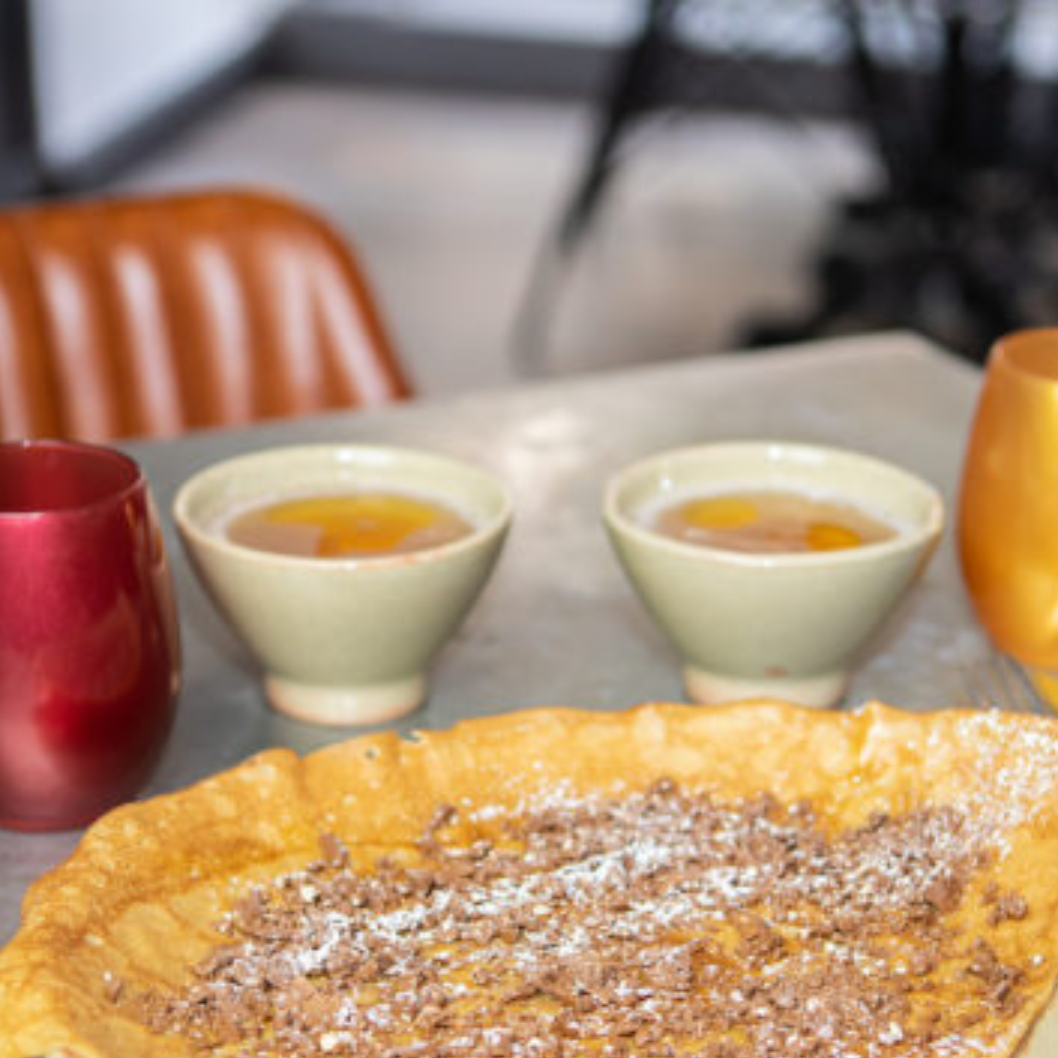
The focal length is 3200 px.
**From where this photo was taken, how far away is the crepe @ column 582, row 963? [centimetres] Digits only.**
77.7

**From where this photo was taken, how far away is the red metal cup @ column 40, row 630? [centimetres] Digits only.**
83.4

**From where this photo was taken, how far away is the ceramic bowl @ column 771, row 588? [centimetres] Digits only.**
89.9

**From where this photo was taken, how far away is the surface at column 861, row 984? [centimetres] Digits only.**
77.1

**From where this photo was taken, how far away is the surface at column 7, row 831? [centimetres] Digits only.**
87.1

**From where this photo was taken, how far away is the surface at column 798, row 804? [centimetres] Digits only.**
85.1

